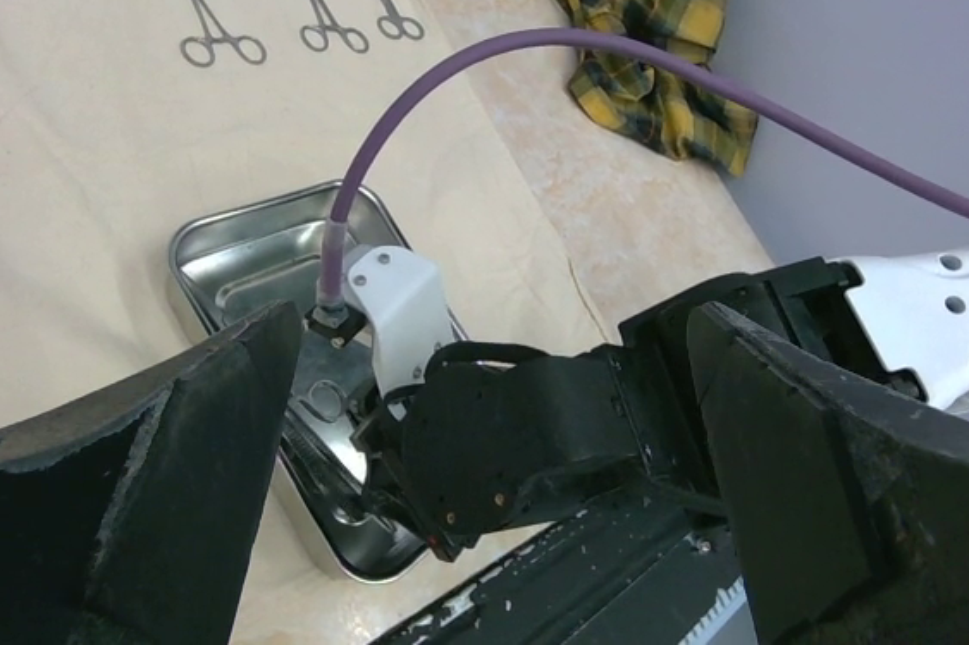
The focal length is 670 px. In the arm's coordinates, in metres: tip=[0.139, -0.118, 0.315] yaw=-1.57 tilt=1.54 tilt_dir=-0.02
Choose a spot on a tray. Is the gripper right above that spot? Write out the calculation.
Tray: pixel (231, 260)
Spot straight below the gripper: (204, 565)
Error right in the picture: about -0.031 m, after correcting for the viewing angle (in raw pixels, the point is right of the landing spot)
Error up in the picture: about 0.185 m
Picture right, in the arm's axes = (cos(yaw), sin(yaw)) = (cos(-1.57), sin(-1.57)) = (0.001, -1.000)
Picture up, in the arm's axes = (-sin(yaw), cos(yaw)) = (1.000, 0.001)
Move = error right * picture right + error up * picture up = -0.031 * (0.001, -1.000) + 0.185 * (1.000, 0.001) = (0.185, 0.031) m
Goal = tip + move = (0.139, -0.118) + (0.185, 0.031) = (0.324, -0.087) m
Length of the move = sqrt(0.185^2 + 0.031^2) = 0.188 m
Lined up (within 0.02 m)? 0.188 >= 0.02, so no
